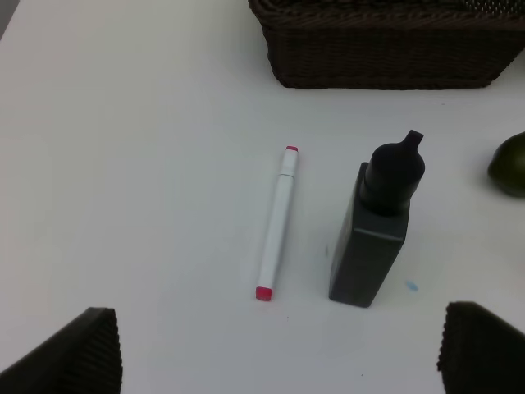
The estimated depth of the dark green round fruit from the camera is 44.1 cm.
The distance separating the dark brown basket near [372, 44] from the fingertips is 40.7 cm.
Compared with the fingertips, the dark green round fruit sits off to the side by 20.9 cm to the right.
